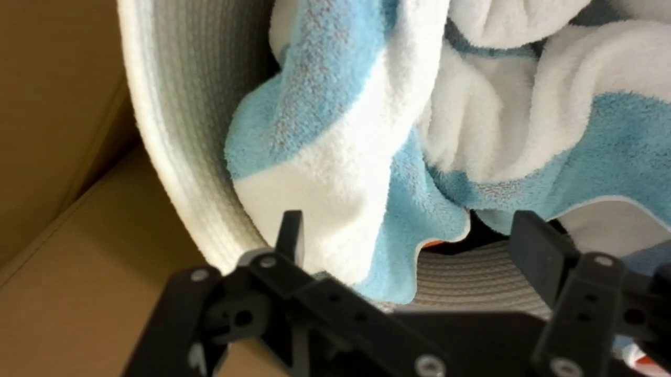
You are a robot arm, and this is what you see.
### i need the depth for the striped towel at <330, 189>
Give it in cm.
The striped towel at <330, 189> appears at a camera distance of 19 centimetres.

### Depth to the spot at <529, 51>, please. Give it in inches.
From the viewpoint of this photo, the spot at <529, 51> is 10 inches away.

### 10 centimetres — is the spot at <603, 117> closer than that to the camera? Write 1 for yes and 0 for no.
0

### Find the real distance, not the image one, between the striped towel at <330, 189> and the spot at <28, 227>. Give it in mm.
The striped towel at <330, 189> and the spot at <28, 227> sit about 280 millimetres from each other.

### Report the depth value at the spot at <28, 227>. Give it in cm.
The spot at <28, 227> sits 31 centimetres from the camera.

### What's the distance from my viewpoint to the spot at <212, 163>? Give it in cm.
The depth of the spot at <212, 163> is 24 centimetres.

